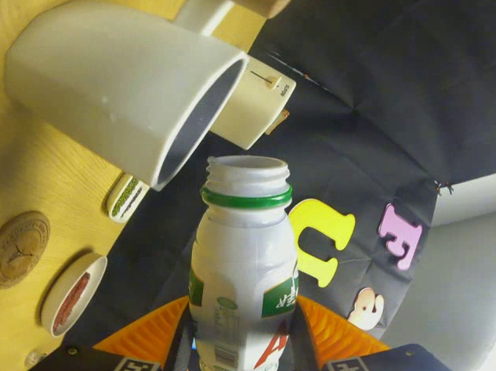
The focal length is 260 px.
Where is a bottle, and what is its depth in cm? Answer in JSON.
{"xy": [244, 275], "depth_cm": 9.6}
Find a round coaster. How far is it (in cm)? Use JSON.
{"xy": [29, 239], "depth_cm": 17.4}
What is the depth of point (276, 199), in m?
0.098
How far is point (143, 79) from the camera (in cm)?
6.8
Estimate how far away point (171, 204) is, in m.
0.759
